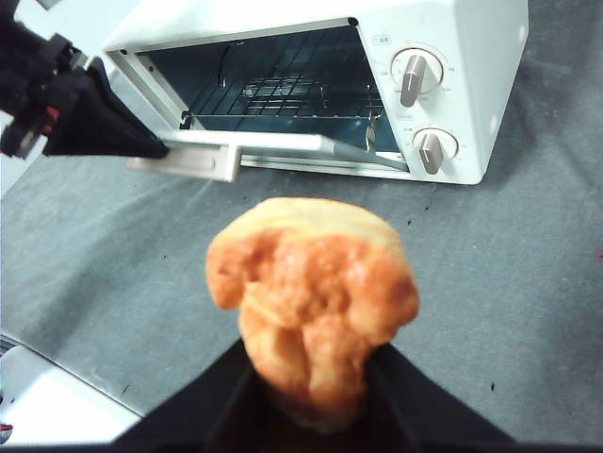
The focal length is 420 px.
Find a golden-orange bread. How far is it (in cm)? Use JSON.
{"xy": [311, 284], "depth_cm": 8.3}
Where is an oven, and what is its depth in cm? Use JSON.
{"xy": [471, 57], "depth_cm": 28.2}
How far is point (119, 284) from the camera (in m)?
0.534
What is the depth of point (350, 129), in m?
0.485
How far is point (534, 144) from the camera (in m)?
0.404
